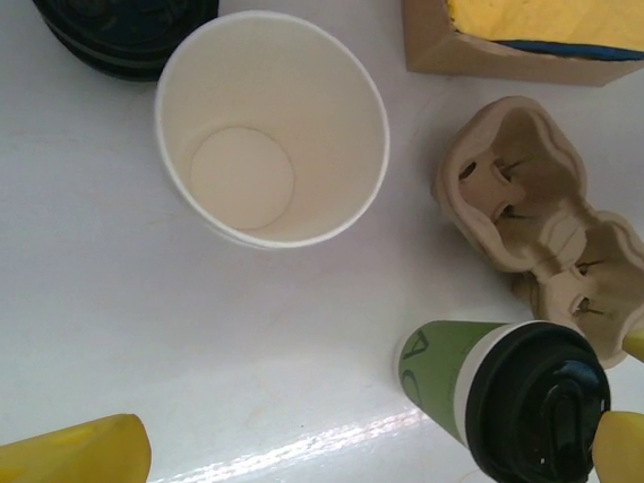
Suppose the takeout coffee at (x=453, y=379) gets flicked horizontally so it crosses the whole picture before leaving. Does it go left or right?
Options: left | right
left
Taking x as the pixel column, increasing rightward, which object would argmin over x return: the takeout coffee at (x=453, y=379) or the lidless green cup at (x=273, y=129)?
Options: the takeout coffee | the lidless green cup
the lidless green cup
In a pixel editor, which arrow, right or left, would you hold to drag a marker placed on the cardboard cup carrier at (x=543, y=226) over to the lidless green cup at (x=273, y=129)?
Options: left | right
left
